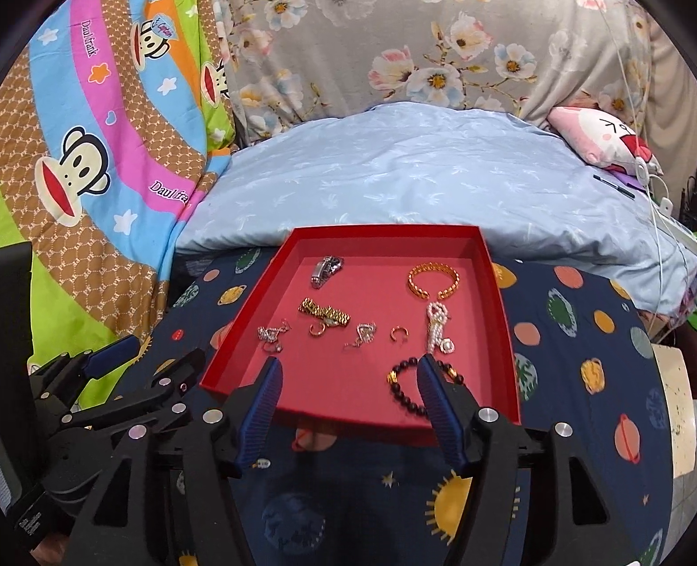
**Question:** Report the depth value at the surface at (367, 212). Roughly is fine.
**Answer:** Approx. 383 mm.

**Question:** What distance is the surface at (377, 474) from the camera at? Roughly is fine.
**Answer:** Approx. 165 mm.

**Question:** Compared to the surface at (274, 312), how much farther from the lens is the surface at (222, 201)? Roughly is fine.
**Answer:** Approx. 207 mm.

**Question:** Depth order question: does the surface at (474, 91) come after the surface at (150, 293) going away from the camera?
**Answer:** Yes.

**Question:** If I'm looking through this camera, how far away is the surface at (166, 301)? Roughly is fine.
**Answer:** Approx. 404 mm.

